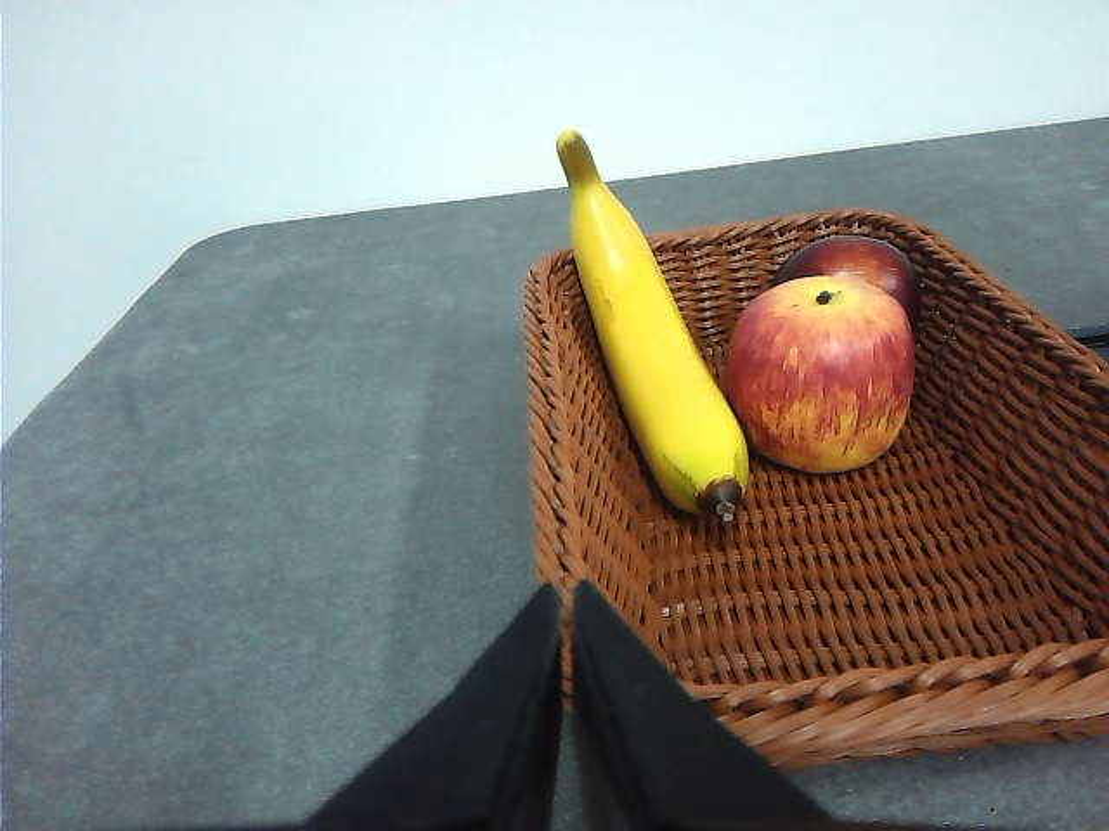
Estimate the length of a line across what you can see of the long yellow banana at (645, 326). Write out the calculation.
True size ≈ 3.7 cm
Edge pixels: (602, 348), (678, 310)
Apparent size = √((678 - 602)² + (348 - 310)²) = 85 px
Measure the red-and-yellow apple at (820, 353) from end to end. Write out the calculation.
True size ≈ 7.6 cm
Edge pixels: (820, 276), (820, 471)
Apparent size = 471 - 276 = 195 px
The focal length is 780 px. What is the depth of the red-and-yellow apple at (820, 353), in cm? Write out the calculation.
Depth = focal length × true size / apparent size = 780 × 7.6 / 195 = 30.4 cm
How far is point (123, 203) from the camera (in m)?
0.689
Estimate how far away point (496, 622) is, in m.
0.276
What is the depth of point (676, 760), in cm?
7.4
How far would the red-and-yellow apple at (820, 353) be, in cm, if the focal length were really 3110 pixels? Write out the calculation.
Depth = focal length × true size / apparent size = 3110 × 7.6 / 195 = 121.2 cm
